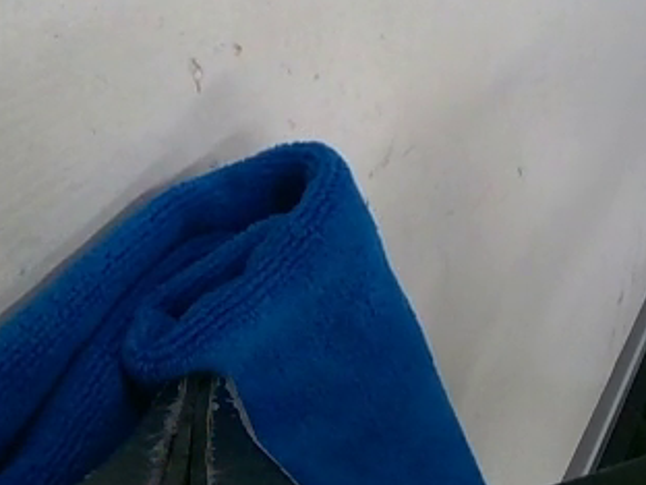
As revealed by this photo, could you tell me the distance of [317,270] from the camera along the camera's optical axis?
0.514 feet

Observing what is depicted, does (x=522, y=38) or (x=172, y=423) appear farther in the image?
(x=522, y=38)

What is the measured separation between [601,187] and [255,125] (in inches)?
10.78

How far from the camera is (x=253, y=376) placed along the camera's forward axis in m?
0.151

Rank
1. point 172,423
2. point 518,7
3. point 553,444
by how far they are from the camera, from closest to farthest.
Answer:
point 172,423 → point 518,7 → point 553,444

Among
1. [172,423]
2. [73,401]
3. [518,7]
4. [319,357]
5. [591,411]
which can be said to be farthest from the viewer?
[591,411]

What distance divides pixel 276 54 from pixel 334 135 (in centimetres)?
3.2

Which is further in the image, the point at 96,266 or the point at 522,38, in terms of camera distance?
the point at 522,38

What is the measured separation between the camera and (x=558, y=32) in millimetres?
351

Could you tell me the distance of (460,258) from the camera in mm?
288

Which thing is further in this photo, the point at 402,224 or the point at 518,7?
the point at 518,7

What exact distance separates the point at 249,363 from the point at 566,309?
0.270 m

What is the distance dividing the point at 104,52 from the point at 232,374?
66mm

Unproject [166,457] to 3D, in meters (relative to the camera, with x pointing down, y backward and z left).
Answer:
(0.027, -0.099, 0.020)

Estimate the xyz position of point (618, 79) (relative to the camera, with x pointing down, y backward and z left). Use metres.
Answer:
(-0.083, -0.427, -0.150)

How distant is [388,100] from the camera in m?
0.240

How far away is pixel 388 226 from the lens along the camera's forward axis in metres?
0.245

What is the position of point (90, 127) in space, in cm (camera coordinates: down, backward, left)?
(-2.2, -15.0, 4.4)

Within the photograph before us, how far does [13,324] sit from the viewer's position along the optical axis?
135 mm

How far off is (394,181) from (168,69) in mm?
98

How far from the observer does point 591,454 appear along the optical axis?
42.8cm

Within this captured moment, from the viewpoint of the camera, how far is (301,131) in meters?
0.205

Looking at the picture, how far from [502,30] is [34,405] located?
0.755ft
